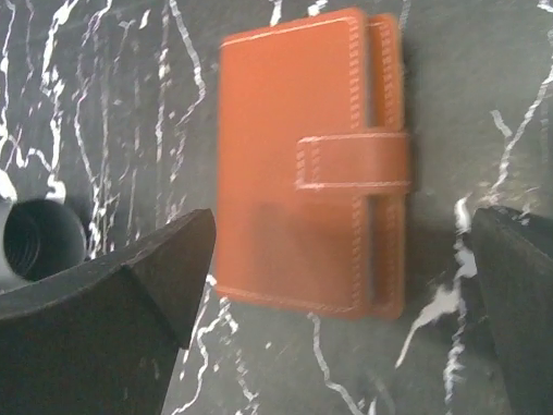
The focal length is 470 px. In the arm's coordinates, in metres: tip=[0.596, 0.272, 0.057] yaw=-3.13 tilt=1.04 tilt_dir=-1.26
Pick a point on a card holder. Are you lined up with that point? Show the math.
Card holder: at (310, 159)
Spot straight below the gripper: (338, 213)
Gap right in the image ≈ -0.010 m
Gap up in the image ≈ 0.019 m
Image right, in the arm's axes = (cos(yaw), sin(yaw)) = (cos(-3.13), sin(-3.13)) = (-1.000, -0.012)
Image up, in the arm's axes = (-sin(yaw), cos(yaw)) = (0.012, -1.000)
Move = gap right * image right + gap up * image up = -0.010 * (-1.000, -0.012) + 0.019 * (0.012, -1.000) = (0.010, -0.019) m
Goal = tip + move = (0.596, 0.272) + (0.010, -0.019) = (0.606, 0.253) m
Distance to move = sqrt(0.010^2 + (-0.019)^2) = 0.021 m
Lined up (within 0.02 m)? 0.021 >= 0.02, so no
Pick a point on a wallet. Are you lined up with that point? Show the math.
Wallet: at (291, 99)
Spot straight below the gripper: (338, 213)
Gap right in the image ≈ -0.019 m
Gap up in the image ≈ 0.041 m
Image right, in the arm's axes = (cos(yaw), sin(yaw)) = (cos(-3.13), sin(-3.13)) = (-1.000, -0.012)
Image up, in the arm's axes = (-sin(yaw), cos(yaw)) = (0.012, -1.000)
Move = gap right * image right + gap up * image up = -0.019 * (-1.000, -0.012) + 0.041 * (0.012, -1.000) = (0.019, -0.041) m
Goal = tip + move = (0.596, 0.272) + (0.019, -0.041) = (0.615, 0.231) m
Distance to move = sqrt(0.019^2 + (-0.041)^2) = 0.045 m
Lined up (within 0.02 m)? 0.045 >= 0.02, so no
